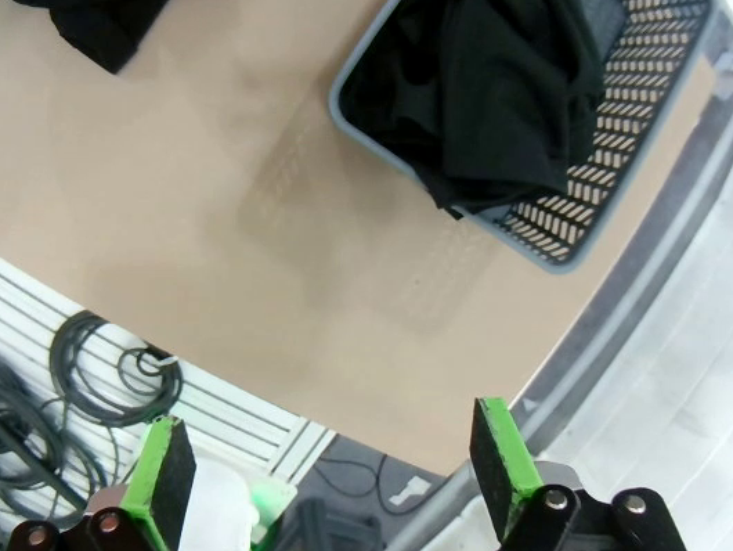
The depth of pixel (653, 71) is 37 centimetres.
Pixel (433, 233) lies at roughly 47 centimetres from the camera.
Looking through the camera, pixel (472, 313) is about 50 centimetres away.
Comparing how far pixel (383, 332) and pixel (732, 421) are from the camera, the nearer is pixel (383, 332).
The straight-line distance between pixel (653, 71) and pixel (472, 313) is 29 centimetres.
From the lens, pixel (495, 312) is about 50 centimetres away.
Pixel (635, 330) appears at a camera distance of 156 centimetres.
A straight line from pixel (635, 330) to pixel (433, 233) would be 141 centimetres long.
